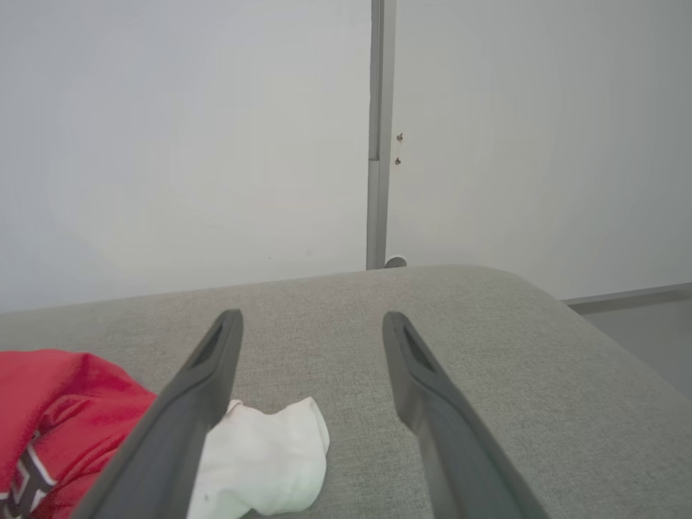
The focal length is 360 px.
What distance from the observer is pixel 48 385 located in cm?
16.9

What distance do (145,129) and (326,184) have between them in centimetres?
25.9

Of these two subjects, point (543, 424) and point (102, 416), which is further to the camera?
point (543, 424)

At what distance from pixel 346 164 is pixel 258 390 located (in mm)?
376

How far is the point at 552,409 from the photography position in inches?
9.72

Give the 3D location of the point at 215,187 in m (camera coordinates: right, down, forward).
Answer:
(-0.185, -0.102, 0.495)

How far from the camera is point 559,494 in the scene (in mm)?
195

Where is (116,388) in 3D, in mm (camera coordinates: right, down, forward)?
(-135, 76, 197)

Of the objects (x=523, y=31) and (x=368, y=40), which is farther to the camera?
(x=523, y=31)

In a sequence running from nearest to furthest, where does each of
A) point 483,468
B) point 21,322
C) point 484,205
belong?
point 483,468 → point 21,322 → point 484,205

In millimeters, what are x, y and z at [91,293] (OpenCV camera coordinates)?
(-388, 53, 509)

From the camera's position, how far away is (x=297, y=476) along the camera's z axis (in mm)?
164

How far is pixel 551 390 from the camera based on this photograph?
0.263 metres

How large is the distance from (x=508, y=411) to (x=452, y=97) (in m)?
0.499

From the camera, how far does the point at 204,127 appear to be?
0.460 m

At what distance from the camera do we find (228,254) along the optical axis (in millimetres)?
541

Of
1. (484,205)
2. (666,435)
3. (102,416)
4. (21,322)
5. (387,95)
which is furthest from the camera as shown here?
(484,205)

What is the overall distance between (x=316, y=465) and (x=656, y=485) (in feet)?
0.596

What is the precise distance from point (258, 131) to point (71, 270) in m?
0.344

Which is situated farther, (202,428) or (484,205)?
(484,205)

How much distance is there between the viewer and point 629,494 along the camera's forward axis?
19.4cm

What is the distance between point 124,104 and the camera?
0.422 metres

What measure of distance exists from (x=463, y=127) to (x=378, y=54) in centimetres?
19.2
